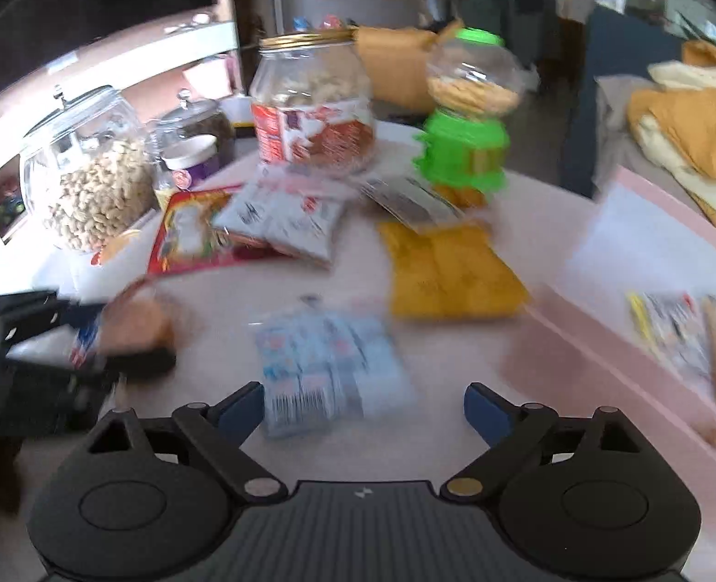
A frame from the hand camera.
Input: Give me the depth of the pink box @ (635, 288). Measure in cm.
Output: 18.8 centimeters.
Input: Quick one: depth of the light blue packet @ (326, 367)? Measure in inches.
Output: 6.5 inches.
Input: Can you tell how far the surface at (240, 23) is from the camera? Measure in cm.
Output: 167.0 centimeters.
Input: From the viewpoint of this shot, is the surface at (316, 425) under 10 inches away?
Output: Yes.
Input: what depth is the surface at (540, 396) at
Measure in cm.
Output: 14.7 centimeters.
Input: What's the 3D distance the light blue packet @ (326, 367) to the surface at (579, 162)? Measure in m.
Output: 1.509 meters.
